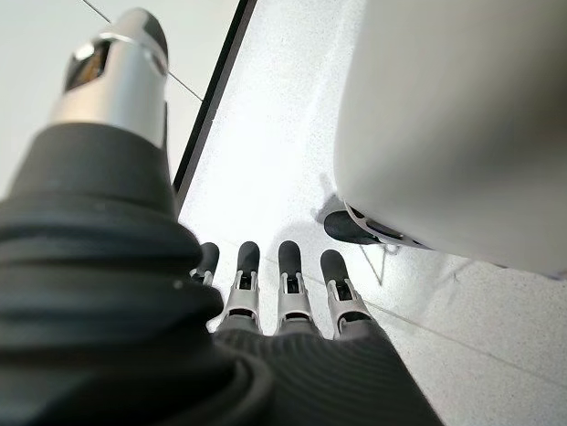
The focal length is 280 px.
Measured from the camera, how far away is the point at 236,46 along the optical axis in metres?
0.725

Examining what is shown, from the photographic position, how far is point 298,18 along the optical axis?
2.379 feet

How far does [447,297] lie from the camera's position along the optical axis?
0.638m

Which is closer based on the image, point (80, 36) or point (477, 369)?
point (80, 36)

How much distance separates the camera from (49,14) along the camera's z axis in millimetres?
339

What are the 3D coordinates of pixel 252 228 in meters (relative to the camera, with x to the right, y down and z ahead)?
(-0.079, 0.040, 0.716)

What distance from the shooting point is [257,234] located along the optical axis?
713 millimetres

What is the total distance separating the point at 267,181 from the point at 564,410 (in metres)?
0.717

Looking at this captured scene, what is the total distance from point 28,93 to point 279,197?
49.8 centimetres

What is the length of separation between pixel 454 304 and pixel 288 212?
0.382 metres

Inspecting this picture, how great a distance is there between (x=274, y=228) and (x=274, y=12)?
56.8cm

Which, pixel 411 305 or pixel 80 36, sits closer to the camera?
pixel 80 36

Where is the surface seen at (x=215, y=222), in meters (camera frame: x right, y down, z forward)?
(-0.176, 0.025, 0.734)

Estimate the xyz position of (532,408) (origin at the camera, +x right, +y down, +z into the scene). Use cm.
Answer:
(45.8, 35.8, 60.4)

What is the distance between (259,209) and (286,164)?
0.133 metres

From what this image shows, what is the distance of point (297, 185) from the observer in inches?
27.69

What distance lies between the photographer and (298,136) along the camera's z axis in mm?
710

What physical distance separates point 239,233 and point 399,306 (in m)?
0.387

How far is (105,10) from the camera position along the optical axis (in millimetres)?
399

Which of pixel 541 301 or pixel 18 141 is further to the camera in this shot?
pixel 541 301

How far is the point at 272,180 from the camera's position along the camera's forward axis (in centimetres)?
71.6
